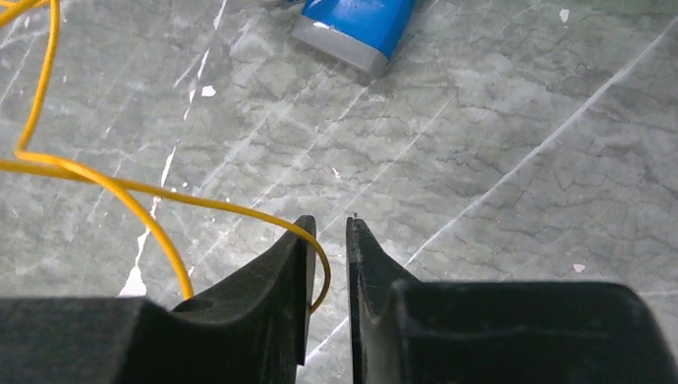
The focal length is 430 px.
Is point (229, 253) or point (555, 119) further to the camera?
point (229, 253)

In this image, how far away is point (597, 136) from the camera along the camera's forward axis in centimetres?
17.5

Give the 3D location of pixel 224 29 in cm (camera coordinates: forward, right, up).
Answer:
(22.7, -6.2, 8.7)

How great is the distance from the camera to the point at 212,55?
9.07 inches

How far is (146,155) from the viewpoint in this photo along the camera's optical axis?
24.9 centimetres

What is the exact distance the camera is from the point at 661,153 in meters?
0.17

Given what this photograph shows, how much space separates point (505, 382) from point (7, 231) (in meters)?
0.35

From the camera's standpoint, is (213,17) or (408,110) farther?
(213,17)

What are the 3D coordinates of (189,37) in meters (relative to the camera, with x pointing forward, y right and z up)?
(0.234, -0.083, 0.086)

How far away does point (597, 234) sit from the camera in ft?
0.58

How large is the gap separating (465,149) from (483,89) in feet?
0.09

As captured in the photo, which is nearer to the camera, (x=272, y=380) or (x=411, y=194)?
(x=272, y=380)

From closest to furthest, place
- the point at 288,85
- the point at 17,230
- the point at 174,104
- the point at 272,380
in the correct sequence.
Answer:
the point at 272,380, the point at 288,85, the point at 174,104, the point at 17,230

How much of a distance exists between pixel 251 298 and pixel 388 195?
0.435ft

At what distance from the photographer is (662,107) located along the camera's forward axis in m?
0.17

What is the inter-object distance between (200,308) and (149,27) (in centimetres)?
22.1

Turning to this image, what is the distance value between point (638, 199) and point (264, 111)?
0.578 feet

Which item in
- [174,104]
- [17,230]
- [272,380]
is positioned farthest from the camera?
[17,230]

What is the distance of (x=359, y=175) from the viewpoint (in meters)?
0.21

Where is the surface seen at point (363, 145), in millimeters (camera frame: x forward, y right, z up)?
(208, 12, 23)

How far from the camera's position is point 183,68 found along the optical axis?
0.777 ft

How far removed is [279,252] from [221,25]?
16.6 cm

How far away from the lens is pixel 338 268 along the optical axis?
217 mm
